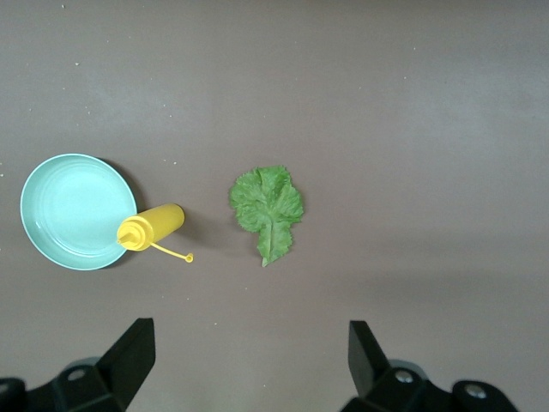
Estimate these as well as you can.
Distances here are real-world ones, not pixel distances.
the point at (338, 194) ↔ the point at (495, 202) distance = 26cm
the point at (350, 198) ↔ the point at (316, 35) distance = 27cm
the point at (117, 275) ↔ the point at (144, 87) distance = 33cm
